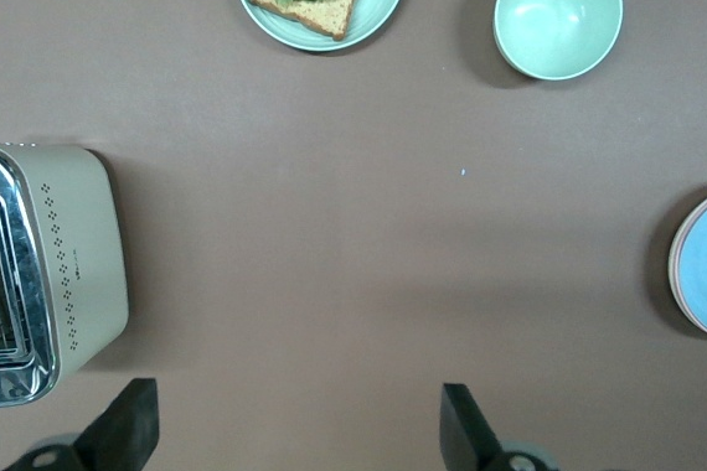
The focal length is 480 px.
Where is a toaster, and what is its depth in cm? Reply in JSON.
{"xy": [30, 290], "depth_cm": 43.8}
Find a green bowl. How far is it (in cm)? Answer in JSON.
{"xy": [558, 10], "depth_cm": 54.2}
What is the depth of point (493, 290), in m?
0.603
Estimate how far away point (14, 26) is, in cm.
57.3
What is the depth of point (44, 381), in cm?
45.7
